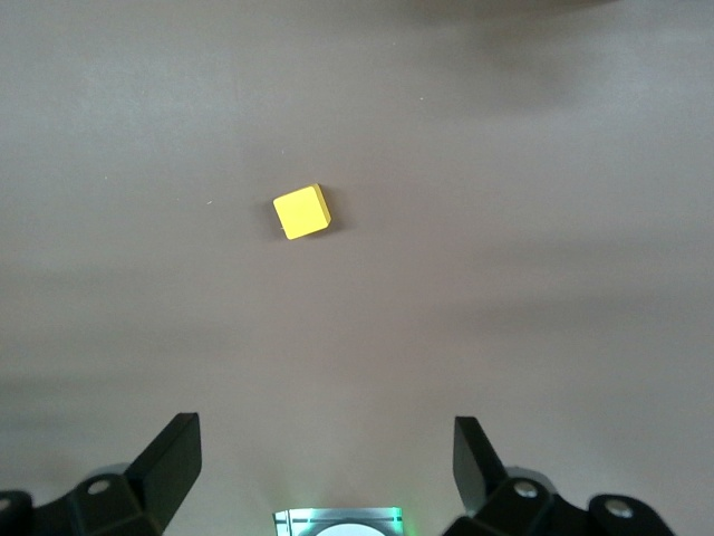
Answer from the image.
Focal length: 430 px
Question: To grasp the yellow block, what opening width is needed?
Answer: approx. 57 mm

